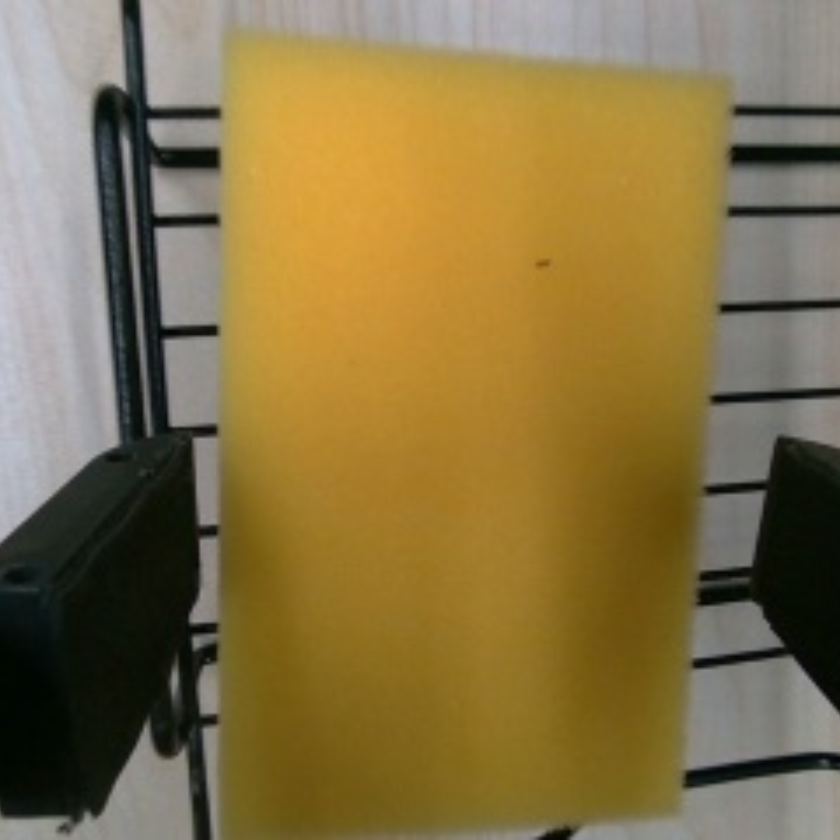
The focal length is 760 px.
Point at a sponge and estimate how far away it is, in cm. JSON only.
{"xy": [467, 435], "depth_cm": 10.4}
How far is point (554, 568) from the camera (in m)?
0.109
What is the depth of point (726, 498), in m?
0.190
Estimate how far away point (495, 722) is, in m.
0.111
